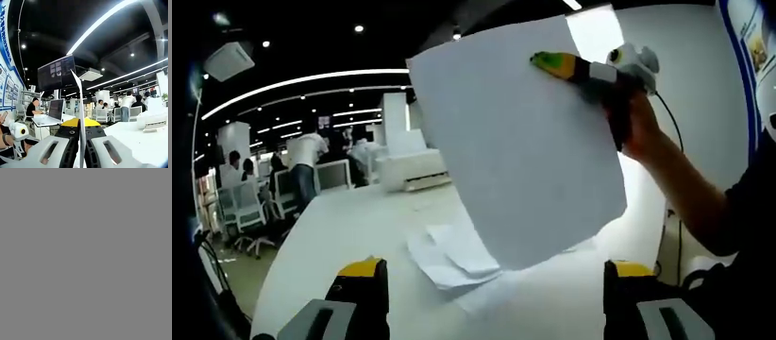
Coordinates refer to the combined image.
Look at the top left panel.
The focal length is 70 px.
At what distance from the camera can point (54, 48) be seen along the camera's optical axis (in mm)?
2213

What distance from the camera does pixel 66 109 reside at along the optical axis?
11.930 ft

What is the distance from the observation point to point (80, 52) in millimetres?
2548

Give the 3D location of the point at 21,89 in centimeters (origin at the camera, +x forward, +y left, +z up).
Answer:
(364.1, 415.5, -37.5)

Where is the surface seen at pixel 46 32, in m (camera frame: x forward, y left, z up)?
(1.567, 1.078, 1.524)

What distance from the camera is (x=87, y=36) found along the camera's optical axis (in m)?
1.490

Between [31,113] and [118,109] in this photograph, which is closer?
[31,113]

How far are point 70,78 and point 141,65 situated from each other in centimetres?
425.0

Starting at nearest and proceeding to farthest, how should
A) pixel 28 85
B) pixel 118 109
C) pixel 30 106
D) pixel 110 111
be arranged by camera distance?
pixel 30 106
pixel 118 109
pixel 110 111
pixel 28 85

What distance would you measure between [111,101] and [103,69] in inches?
152.22

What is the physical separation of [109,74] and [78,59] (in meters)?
2.202

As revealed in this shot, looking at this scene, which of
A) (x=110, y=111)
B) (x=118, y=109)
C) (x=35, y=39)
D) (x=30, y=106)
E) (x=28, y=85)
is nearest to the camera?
(x=35, y=39)

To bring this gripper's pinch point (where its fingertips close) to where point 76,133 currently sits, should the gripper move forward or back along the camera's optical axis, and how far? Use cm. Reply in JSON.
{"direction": "back", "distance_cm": 6.9}

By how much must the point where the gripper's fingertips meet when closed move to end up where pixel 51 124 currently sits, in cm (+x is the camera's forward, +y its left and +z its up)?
(41.5, 29.0, -30.6)

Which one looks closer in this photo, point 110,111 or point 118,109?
point 118,109

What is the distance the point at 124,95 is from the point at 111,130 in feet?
19.507

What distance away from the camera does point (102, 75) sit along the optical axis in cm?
361.3

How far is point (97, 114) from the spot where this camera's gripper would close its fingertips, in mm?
3104

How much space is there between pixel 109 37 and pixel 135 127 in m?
2.389

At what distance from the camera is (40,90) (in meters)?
0.881

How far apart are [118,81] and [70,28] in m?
4.764

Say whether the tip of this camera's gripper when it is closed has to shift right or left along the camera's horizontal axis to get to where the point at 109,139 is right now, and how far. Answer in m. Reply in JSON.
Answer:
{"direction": "right", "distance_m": 0.019}

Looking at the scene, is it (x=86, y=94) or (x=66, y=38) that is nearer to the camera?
(x=66, y=38)

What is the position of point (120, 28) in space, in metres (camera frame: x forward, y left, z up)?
(1.502, -1.104, 1.640)

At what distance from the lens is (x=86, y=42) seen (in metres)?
2.139

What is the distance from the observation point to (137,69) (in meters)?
3.421

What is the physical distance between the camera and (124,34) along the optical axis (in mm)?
1708
